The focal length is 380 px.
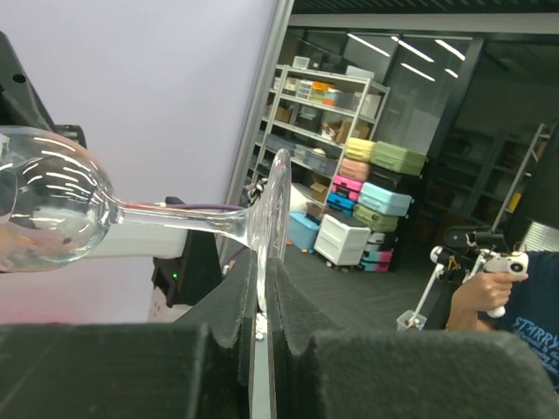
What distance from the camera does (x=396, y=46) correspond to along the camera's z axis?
459.6 centimetres

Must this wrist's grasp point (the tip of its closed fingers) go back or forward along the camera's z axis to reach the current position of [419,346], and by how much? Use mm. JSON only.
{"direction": "back", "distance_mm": 116}

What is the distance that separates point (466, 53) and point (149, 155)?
4368 mm

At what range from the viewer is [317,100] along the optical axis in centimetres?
475.9

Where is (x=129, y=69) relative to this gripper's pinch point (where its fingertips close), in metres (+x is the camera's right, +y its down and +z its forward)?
(-0.257, -0.267, 0.503)

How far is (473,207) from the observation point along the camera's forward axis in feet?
13.40

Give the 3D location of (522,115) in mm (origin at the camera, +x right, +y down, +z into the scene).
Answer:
(2422, -936, 3848)

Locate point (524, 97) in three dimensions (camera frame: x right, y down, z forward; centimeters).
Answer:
(244.0, -112.0, 385.0)

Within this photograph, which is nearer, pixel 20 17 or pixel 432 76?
pixel 20 17

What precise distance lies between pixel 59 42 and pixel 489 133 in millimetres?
4307

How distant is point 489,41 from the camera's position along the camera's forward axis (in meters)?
4.00

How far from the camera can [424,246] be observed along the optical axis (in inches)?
174.70

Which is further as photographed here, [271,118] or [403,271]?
[271,118]

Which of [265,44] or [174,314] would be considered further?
[265,44]

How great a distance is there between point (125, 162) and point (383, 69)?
4488mm

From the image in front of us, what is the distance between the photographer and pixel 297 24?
5.40 metres

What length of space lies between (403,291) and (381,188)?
3.476ft

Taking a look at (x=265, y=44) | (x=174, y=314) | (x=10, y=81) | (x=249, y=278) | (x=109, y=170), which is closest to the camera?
(x=249, y=278)

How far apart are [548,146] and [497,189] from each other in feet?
2.00

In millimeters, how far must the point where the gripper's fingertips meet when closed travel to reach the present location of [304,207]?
4248

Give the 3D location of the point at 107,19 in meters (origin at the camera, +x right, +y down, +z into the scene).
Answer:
(-0.283, -0.312, 0.605)

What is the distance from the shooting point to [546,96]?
3.73 metres

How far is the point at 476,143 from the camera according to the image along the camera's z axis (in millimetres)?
4087

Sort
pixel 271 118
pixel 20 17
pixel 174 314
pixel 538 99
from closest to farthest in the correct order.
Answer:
pixel 174 314, pixel 20 17, pixel 538 99, pixel 271 118

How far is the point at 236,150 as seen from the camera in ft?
2.77

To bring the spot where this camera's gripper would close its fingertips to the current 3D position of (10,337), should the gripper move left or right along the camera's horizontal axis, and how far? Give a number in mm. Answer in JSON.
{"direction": "left", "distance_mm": 16}

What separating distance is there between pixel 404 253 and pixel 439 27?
2.54m
